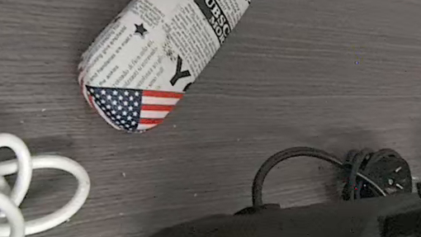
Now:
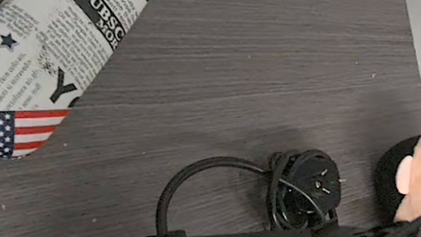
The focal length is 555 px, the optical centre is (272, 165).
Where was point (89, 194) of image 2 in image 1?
[192, 171]
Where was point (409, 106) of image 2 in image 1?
out of view
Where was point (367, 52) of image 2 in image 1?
out of view
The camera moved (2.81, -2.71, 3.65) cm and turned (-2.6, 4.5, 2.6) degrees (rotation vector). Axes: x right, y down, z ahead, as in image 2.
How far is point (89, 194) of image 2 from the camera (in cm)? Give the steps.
Same point in image 1: (192, 171)
Lens distortion: small
With the camera's turn undone = (192, 171) rotated by (2.6, -4.5, -2.6) degrees = (147, 150)
Disparity in x = 147 - 89 = 58 px
Pixels from centre = 147 - 272 = -125 px
Depth = (focal length × move right - pixels from centre × move ahead) / disparity = (555 × 2.81 - (-125) × 3.65) / 58 = (1559.55 - (-456.25)) / 58 = 2015.8 / 58 = 34.8 cm
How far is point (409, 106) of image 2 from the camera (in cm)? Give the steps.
Same point in image 1: out of view, so can't triangulate
Depth by eye ≈ 63.4 cm
